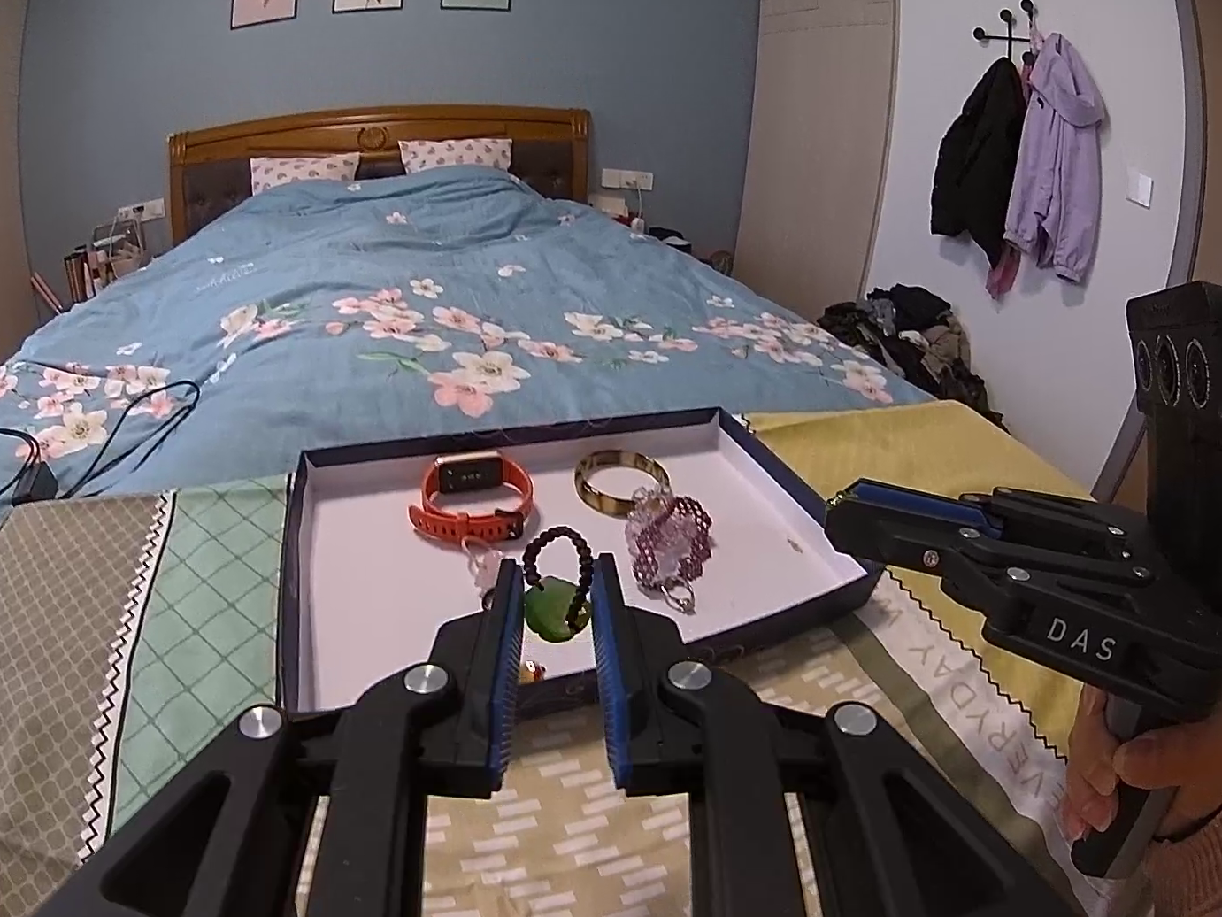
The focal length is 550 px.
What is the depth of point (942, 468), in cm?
39.1
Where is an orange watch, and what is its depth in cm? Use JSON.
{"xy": [481, 468], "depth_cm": 32.9}
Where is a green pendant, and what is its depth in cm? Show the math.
Pixel: (545, 604)
Endpoints: (534, 587), (575, 635)
Apparent span = sqrt((575 - 534)^2 + (635 - 587)^2) = 63 px
True span ≈ 1.5 cm
Distance = focal length * true span / apparent span = 550 * 1.5 / 63 = 13.1 cm
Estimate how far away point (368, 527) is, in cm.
30.1
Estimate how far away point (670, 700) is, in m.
0.076
